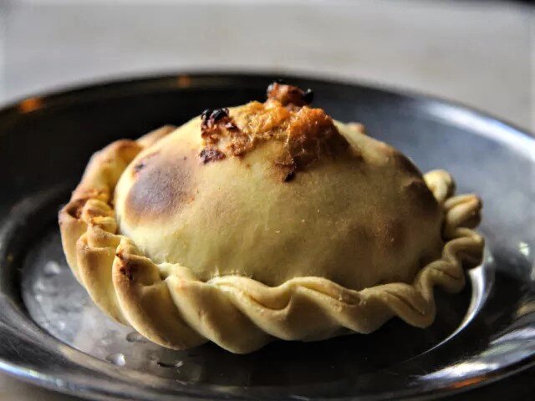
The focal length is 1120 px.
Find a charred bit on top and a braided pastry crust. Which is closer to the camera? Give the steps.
Charred bit on top: at (272, 125), depth ≈ 32.9 cm
Braided pastry crust: at (243, 296), depth ≈ 29.7 cm
Compare the depths: 29.7 < 32.9
Closer: braided pastry crust
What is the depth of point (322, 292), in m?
0.300
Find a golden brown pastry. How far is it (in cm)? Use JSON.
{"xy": [263, 230], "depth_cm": 30.9}
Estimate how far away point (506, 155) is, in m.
0.399
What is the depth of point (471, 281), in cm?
35.0
